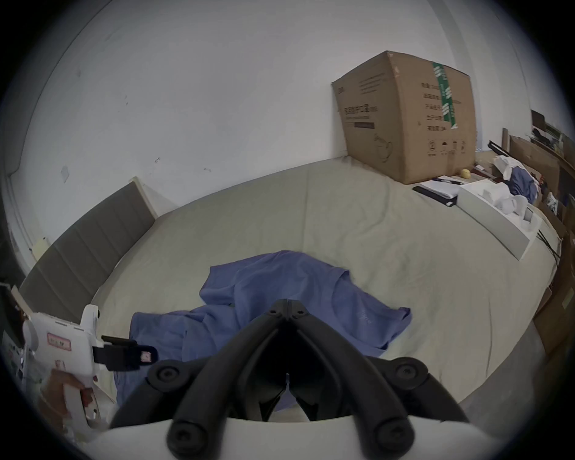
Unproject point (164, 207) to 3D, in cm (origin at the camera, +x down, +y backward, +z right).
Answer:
(-17.4, -110.9, -94.8)

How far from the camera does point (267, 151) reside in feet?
3.272

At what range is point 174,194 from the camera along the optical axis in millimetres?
1072

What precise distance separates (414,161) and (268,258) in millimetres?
601

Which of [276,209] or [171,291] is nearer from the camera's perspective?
[171,291]

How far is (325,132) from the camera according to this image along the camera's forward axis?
0.958m

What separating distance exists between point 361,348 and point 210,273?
1.185 ft

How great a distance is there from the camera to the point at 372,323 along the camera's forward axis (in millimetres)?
202

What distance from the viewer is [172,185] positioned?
103.3cm

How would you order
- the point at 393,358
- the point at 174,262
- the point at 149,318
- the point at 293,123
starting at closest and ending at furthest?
1. the point at 393,358
2. the point at 149,318
3. the point at 174,262
4. the point at 293,123

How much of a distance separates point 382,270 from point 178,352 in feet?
1.344

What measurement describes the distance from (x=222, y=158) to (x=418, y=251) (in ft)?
3.588

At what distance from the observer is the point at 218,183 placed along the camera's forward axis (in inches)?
42.20

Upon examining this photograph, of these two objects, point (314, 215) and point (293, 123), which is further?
point (293, 123)

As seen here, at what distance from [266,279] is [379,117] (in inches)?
28.04

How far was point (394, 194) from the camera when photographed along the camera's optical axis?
0.491m

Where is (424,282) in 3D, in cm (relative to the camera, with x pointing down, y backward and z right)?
(9.4, -23.6, 24.4)

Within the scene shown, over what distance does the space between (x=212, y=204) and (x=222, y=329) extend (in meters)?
0.753

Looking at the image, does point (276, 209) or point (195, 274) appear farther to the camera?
point (276, 209)

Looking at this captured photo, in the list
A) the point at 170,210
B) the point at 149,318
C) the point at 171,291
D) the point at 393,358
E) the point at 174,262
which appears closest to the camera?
the point at 393,358

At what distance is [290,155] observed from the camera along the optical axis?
1.024 m

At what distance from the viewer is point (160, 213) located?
3.712ft

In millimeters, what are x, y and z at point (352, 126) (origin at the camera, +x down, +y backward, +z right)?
(-573, -808, 359)
